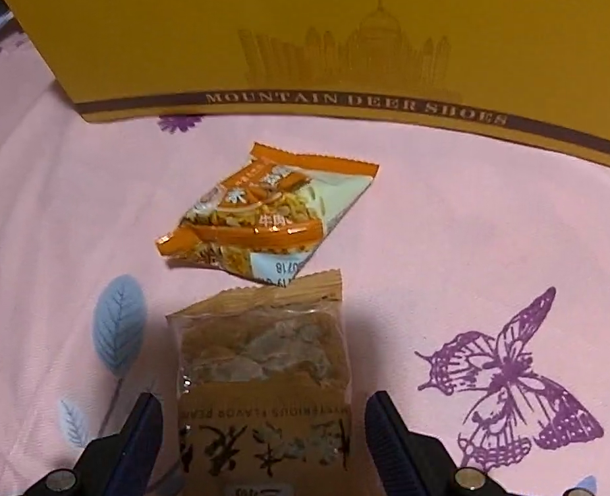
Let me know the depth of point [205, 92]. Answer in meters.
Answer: 0.186
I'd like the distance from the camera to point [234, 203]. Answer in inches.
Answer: 5.4
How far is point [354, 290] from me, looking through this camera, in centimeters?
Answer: 14.7
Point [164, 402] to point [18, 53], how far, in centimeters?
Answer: 39.6
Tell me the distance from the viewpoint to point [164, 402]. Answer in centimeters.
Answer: 13.1
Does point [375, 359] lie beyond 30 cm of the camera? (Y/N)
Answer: N
